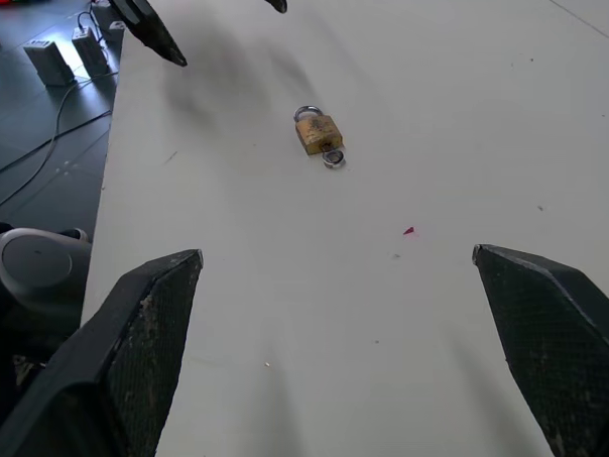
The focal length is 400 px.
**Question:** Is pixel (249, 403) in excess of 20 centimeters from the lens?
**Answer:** No.

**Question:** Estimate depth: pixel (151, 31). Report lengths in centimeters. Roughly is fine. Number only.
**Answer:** 26

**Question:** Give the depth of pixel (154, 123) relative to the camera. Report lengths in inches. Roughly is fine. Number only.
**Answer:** 11

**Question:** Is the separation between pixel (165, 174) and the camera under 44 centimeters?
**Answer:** Yes.

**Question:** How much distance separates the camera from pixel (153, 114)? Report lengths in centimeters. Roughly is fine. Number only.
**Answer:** 28

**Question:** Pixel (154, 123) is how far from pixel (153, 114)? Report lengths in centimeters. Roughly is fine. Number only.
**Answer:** 1

